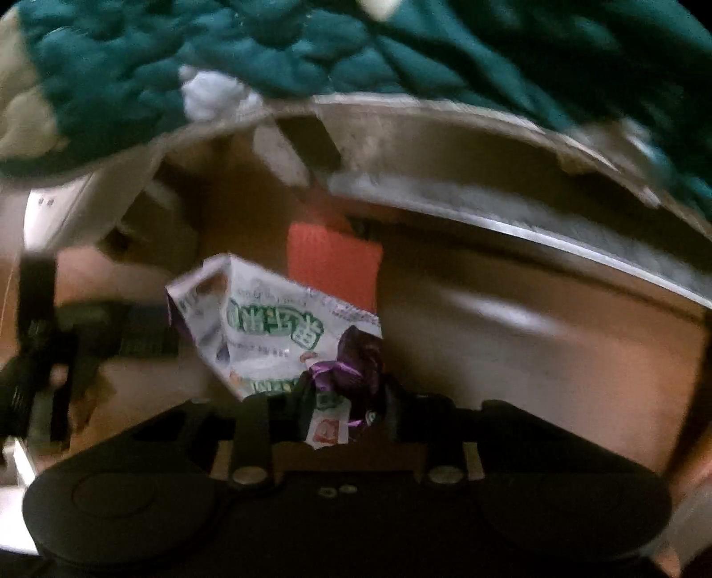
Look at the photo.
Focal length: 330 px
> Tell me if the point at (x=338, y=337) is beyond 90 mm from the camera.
Yep
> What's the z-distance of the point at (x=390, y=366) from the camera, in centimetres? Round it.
25 cm
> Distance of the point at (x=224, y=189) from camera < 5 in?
Nope
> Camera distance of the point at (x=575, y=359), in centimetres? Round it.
21 cm
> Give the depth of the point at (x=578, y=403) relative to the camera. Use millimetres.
208 mm
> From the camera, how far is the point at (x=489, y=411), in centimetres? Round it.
8 cm
